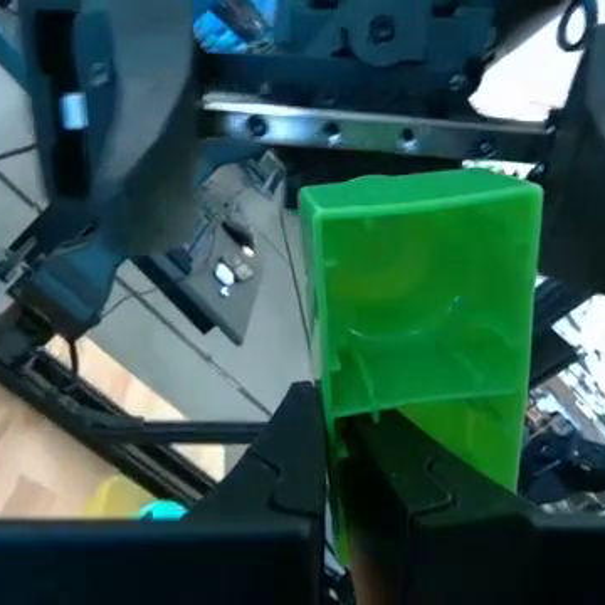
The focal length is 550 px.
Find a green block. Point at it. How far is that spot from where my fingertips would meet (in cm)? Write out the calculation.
Where the fingertips would meet: pixel (329, 402), depth ≈ 11.0 cm
Green block: pixel (420, 241), depth ≈ 8.3 cm
Forward = object depth − fingertip depth = 8.3 − 11.0 = -2.7 cm
Right of the fingertips ≈ 1.1 cm
Down from the fingertips ≈ -2.9 cm
Total distance = √(forward² + right² + down²) = √((-2.7)² + 1.1² + (-2.9)²) = 4.1 cm
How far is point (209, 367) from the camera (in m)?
3.10
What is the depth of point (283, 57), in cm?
14.5
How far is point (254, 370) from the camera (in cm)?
336.2
